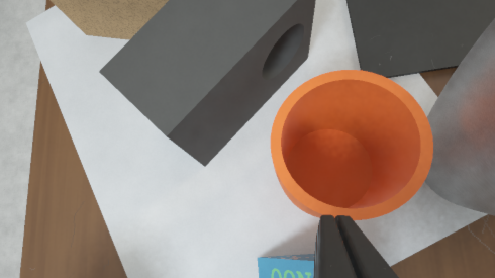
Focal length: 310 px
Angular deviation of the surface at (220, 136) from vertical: 0 deg
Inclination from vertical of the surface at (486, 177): 7 deg
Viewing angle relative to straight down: 18 deg
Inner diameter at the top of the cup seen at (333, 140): 5.5 centimetres
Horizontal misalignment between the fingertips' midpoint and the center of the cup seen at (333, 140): 3.7 centimetres
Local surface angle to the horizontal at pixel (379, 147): 87 deg
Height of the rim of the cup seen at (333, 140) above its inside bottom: 6.2 centimetres
